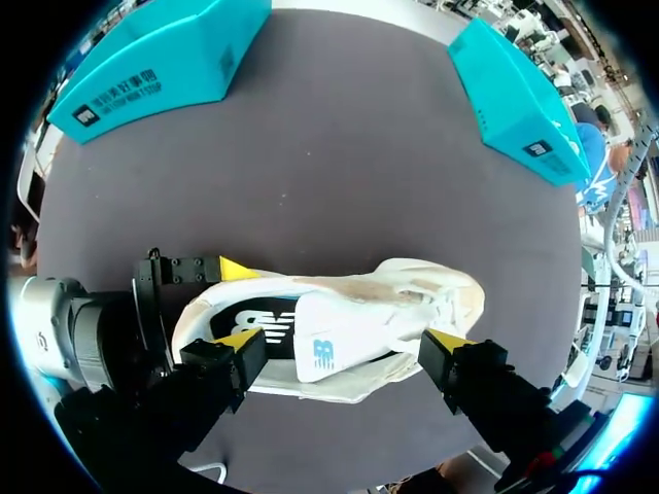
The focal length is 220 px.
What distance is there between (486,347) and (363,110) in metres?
0.283

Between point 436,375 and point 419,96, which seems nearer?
point 436,375

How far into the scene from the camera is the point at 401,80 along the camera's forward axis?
0.840 feet

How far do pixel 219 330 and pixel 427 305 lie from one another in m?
0.172

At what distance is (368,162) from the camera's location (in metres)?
0.236

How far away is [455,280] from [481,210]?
16.3 cm

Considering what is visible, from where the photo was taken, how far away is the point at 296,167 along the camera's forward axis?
21.7cm

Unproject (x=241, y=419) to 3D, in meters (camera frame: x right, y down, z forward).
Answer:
(-0.129, 0.208, 0.188)

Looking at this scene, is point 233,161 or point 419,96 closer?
point 233,161

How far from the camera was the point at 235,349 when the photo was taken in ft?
0.250

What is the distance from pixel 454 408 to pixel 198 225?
256mm

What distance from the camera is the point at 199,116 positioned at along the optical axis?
0.619ft

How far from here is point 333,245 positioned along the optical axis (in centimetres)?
22.3

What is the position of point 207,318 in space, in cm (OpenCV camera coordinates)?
(-8.5, 4.1, 11.0)

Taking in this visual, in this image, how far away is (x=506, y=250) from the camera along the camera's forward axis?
288mm

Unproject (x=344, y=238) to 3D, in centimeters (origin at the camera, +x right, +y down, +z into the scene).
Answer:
(0.0, -1.5, 22.6)

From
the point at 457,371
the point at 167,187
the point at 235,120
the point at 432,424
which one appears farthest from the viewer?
the point at 432,424

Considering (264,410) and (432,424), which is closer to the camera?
(264,410)

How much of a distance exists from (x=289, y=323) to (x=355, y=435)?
0.685ft

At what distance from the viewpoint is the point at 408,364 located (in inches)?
5.56

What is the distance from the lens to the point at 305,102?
22.1 centimetres

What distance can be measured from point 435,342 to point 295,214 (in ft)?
0.577

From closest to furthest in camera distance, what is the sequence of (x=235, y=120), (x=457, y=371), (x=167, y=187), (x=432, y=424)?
(x=457, y=371)
(x=167, y=187)
(x=235, y=120)
(x=432, y=424)
